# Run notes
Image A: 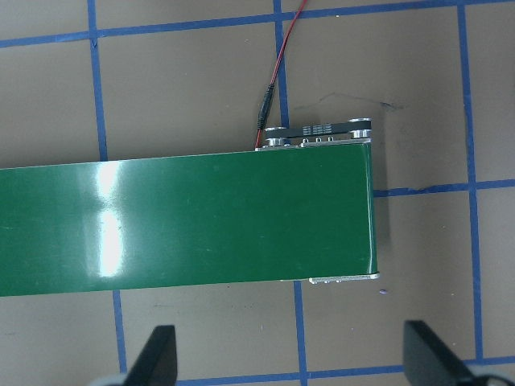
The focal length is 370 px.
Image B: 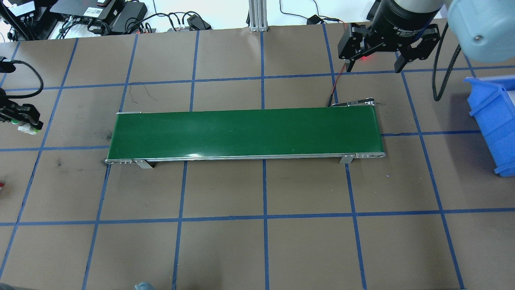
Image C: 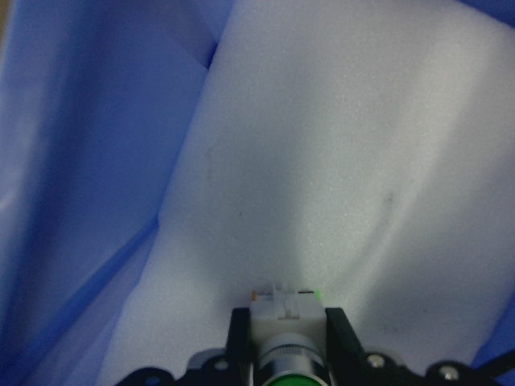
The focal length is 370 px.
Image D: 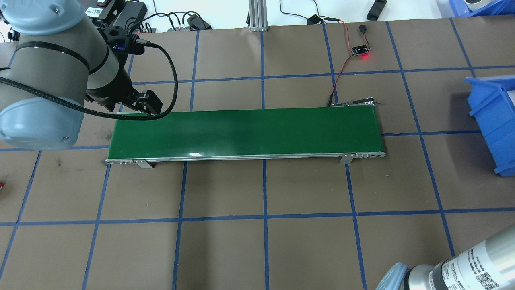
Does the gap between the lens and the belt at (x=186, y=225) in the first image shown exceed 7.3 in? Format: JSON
{"result": true}
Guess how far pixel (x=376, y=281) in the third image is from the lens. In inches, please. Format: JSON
{"result_in": 7.4}
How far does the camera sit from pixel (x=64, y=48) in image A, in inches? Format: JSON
{"result_in": 19.1}
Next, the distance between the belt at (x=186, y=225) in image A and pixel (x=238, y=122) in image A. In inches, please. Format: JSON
{"result_in": 6.0}
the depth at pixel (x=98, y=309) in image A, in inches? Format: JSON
{"result_in": 19.8}
